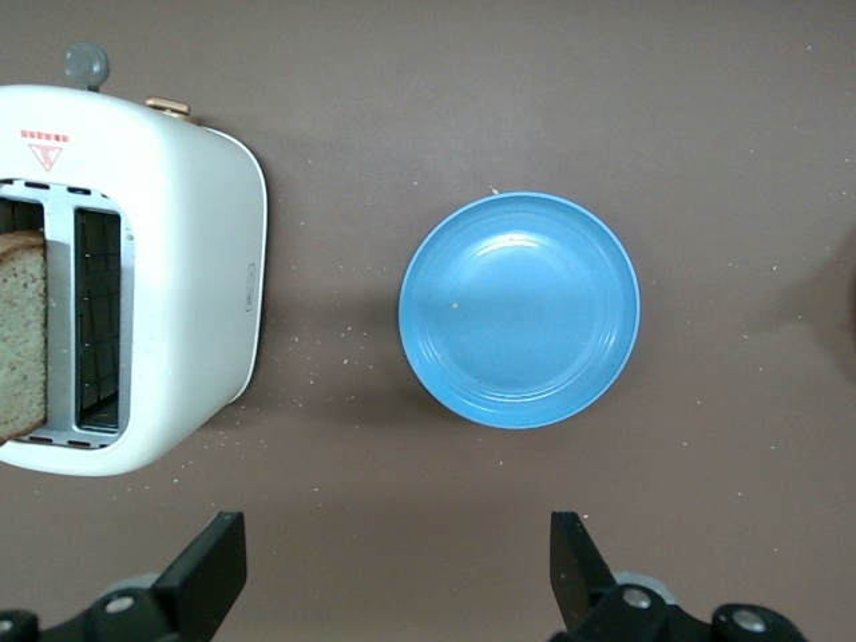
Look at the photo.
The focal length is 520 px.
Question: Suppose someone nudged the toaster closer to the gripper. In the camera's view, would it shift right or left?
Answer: Right

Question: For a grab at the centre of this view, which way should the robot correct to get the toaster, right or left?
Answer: Left

